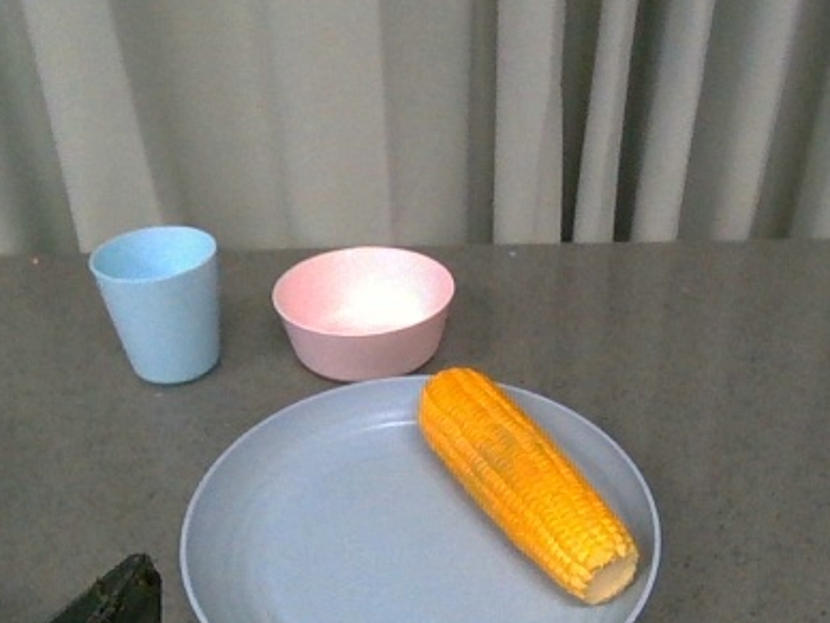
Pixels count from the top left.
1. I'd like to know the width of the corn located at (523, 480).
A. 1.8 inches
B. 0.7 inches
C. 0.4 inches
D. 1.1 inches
A
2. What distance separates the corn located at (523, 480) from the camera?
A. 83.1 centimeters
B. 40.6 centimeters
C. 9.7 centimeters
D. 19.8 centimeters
B
